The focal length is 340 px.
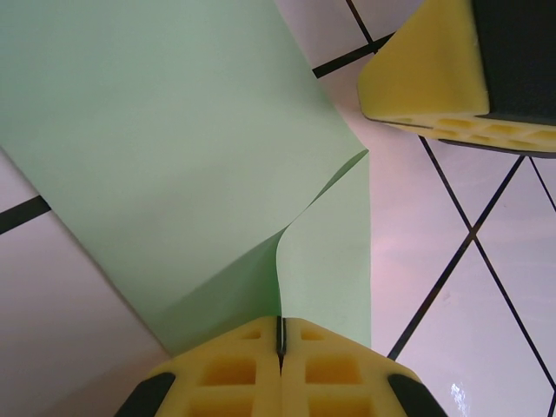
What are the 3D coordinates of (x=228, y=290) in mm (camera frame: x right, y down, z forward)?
(-13, 22, 94)

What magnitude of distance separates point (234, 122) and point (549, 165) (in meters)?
0.24

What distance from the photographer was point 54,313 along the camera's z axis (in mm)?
72

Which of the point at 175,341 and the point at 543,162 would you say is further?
the point at 543,162

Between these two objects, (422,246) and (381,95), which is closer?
(381,95)

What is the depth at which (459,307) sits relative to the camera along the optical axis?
0.15m

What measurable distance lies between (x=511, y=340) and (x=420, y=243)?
78 mm

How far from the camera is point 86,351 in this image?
74 millimetres

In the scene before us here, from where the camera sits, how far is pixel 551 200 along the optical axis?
22.6 cm

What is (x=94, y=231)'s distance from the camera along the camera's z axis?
79 mm

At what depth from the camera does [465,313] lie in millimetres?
150

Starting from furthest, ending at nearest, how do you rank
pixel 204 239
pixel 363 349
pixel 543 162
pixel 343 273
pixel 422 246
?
pixel 543 162, pixel 422 246, pixel 343 273, pixel 204 239, pixel 363 349

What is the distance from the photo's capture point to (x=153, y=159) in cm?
9.0

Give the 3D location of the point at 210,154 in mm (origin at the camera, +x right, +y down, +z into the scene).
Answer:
(-19, -16, 99)

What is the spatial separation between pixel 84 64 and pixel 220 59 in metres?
0.04

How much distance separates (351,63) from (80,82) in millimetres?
102

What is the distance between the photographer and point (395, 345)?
12.4 centimetres
